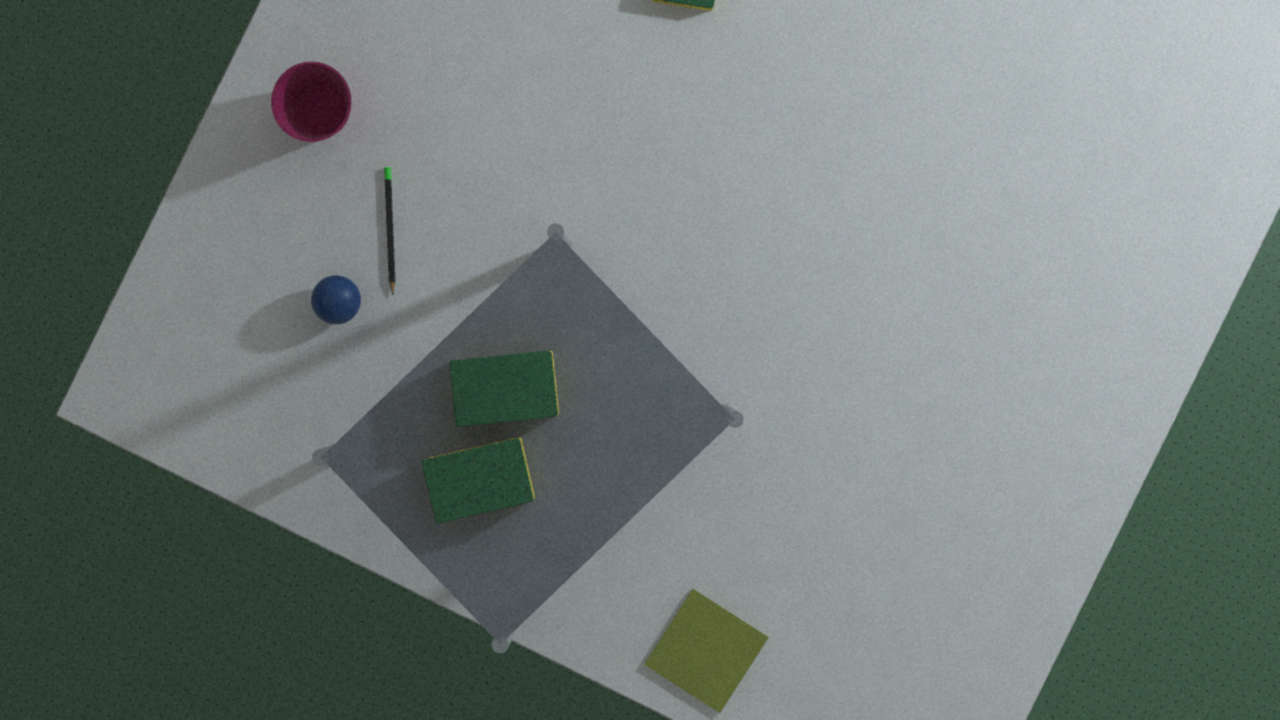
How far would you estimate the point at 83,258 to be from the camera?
348.9 centimetres

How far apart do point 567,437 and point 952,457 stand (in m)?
0.524

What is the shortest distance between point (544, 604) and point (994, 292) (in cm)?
63.2

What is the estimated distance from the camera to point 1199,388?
3490 mm

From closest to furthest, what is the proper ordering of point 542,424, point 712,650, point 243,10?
point 542,424 → point 712,650 → point 243,10

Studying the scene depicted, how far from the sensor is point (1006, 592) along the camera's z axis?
2648 mm

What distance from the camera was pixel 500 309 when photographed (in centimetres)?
235.6

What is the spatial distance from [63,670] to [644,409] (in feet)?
4.915

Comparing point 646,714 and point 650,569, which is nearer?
point 650,569

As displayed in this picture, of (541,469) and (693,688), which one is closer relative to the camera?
(541,469)

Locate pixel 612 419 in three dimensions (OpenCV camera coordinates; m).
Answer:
(-0.028, 0.061, 2.357)

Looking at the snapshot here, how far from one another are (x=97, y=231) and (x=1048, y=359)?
1.558m

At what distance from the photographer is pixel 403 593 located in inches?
137.45

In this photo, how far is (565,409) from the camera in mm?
2357

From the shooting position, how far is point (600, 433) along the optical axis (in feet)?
7.733

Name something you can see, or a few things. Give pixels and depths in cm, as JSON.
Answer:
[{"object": "cup", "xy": [311, 101], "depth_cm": 264.1}]

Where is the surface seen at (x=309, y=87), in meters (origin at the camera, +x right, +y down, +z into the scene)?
(-0.380, -0.314, 2.639)

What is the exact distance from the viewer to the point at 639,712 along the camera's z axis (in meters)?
3.492
